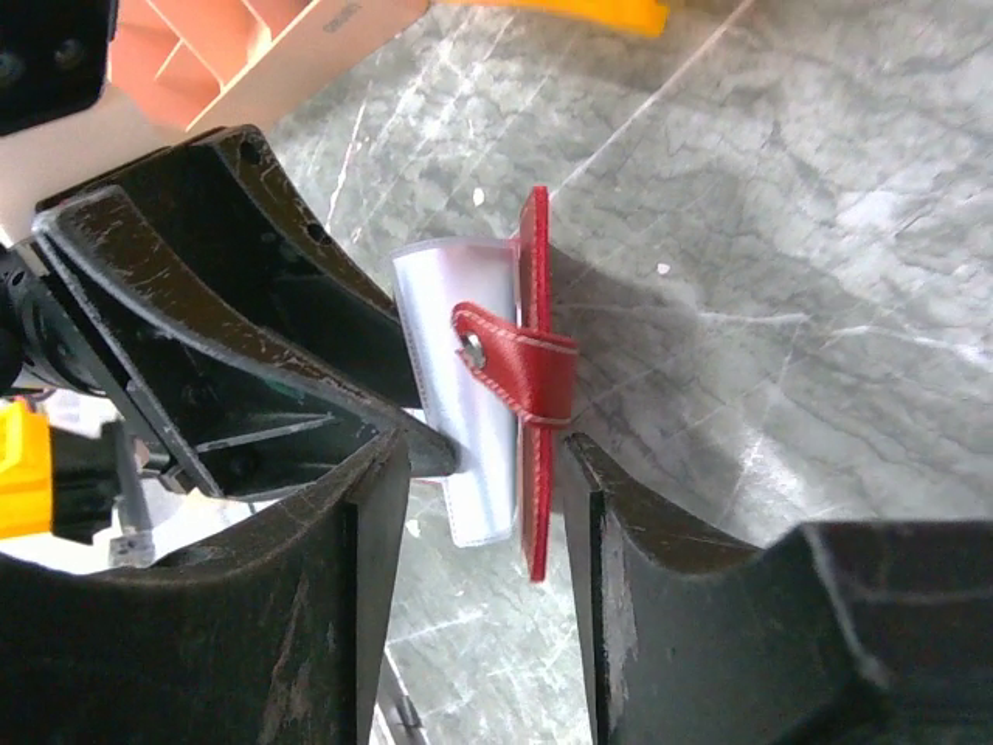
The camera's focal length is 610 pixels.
[INFO] tool tip to the red card holder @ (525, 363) (mm): 23
